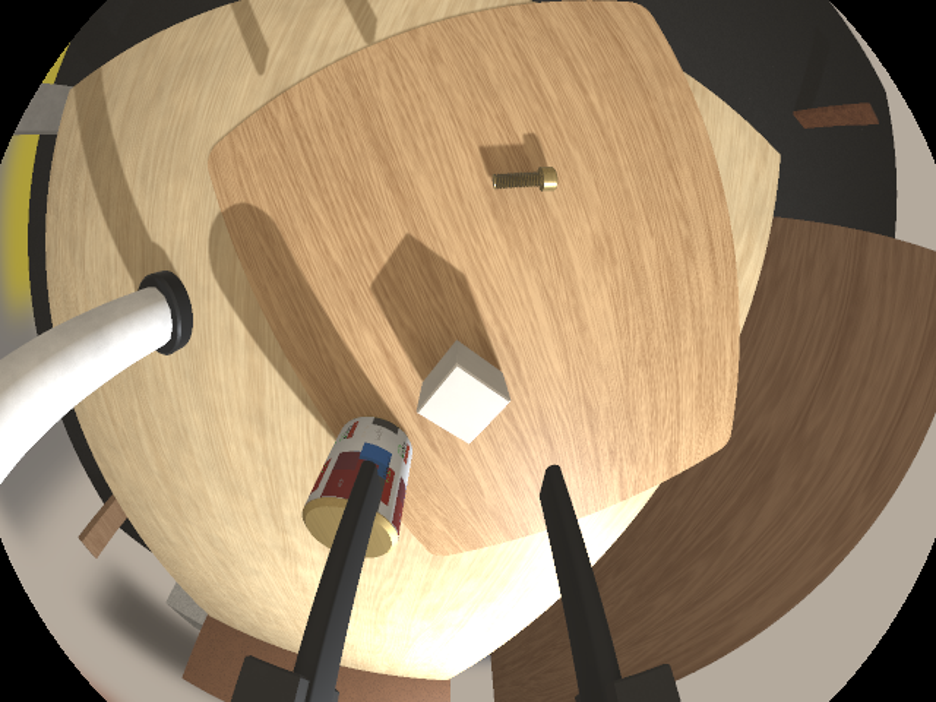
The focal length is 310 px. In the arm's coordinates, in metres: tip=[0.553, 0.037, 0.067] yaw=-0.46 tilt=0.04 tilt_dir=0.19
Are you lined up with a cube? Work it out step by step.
Cube: at (462, 394)
Going straight down, the gripper lands at: (459, 390)
Offset right in the image ≈ 0.003 m
Offset up in the image ≈ -0.003 m
Image right, in the arm's axes = (cos(yaw), sin(yaw)) = (cos(-0.46), sin(-0.46)) = (0.896, -0.444)
Image up, in the arm's axes = (-sin(yaw), cos(yaw)) = (0.444, 0.896)
Move = offset right × image right + offset up × image up = 0.003 × (0.896, -0.444) + (-0.003) × (0.444, 0.896) = (0.001, -0.004) m
Target = tip + move = (0.553, 0.037) + (0.001, -0.004) = (0.554, 0.033) m
Length of the move = √(0.001² + (-0.004)²) = 0.004 m
Lined up (within 0.02 m)? 0.004 < 0.02, so yes
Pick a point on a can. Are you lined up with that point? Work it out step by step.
Can: at (341, 476)
Going straight down, the gripper lands at: (459, 390)
Offset right in the image ≈ -0.084 m
Offset up in the image ≈ -0.054 m
Image right, in the arm's axes = (cos(yaw), sin(yaw)) = (cos(-0.46), sin(-0.46)) = (0.896, -0.444)
Image up, in the arm's axes = (-sin(yaw), cos(yaw)) = (0.444, 0.896)
Move = offset right × image right + offset up × image up = -0.084 × (0.896, -0.444) + (-0.054) × (0.444, 0.896) = (-0.099, -0.011) m
Target = tip + move = (0.553, 0.037) + (-0.099, -0.011) = (0.454, 0.026) m
Length of the move = √((-0.099)² + (-0.011)²) = 0.100 m
Lined up (within 0.02 m)? 0.100 ≥ 0.02, so no
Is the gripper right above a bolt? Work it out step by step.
Bolt: at (538, 179)
Going straight down, the gripper lands at: (459, 390)
Offset right in the image ≈ 0.053 m
Offset up in the image ≈ 0.148 m
Image right, in the arm's axes = (cos(yaw), sin(yaw)) = (cos(-0.46), sin(-0.46)) = (0.896, -0.444)
Image up, in the arm's axes = (-sin(yaw), cos(yaw)) = (0.444, 0.896)
Move = offset right × image right + offset up × image up = 0.053 × (0.896, -0.444) + 0.148 × (0.444, 0.896) = (0.113, 0.109) m
Target = tip + move = (0.553, 0.037) + (0.113, 0.109) = (0.666, 0.146) m
Length of the move = √(0.113² + 0.109²) = 0.157 m
Lined up (within 0.02 m)? 0.157 ≥ 0.02, so no
